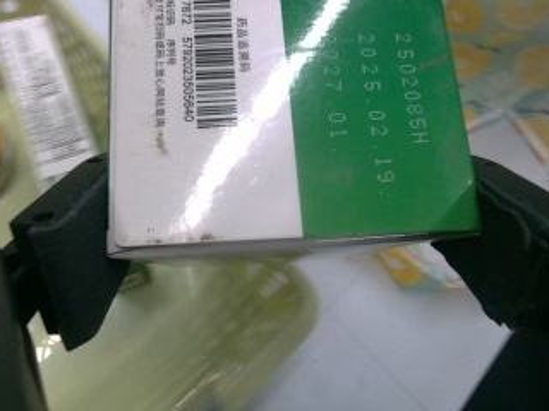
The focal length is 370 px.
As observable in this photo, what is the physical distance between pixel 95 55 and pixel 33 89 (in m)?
0.046

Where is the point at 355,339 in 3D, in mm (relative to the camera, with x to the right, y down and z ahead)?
(56, 94, 260)

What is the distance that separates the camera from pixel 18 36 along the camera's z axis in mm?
190

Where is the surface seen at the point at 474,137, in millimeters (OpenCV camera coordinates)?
(177, -60, 335)

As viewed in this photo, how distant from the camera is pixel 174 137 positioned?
7.0 centimetres

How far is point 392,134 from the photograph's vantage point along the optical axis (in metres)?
0.074

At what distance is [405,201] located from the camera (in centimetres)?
7.2

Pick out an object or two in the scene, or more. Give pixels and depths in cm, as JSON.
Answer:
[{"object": "glossy green-and-white carton", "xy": [283, 120], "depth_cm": 7.3}]

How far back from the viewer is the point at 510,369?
0.270m

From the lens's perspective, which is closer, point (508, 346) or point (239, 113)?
point (239, 113)

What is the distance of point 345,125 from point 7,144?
266 mm

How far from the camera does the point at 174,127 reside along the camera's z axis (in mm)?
71

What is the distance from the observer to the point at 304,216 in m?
0.069

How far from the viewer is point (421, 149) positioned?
74mm

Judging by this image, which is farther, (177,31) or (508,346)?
(508,346)

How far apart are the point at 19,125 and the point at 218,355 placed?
0.724 feet

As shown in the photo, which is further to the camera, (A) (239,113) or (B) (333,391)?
(B) (333,391)

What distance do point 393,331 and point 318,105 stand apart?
23.4 cm
